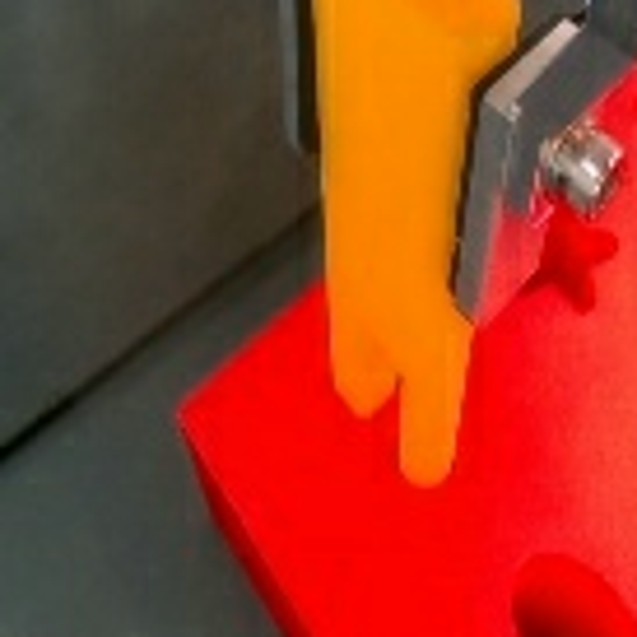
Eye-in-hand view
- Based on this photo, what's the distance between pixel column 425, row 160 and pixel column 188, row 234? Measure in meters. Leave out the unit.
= 0.170
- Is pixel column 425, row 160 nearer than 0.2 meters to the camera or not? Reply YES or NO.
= YES
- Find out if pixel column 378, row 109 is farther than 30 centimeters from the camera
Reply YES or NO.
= NO
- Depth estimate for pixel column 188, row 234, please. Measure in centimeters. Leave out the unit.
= 28.2
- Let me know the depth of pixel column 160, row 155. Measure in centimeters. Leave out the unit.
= 27.6
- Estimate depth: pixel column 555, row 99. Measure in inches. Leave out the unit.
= 4.1
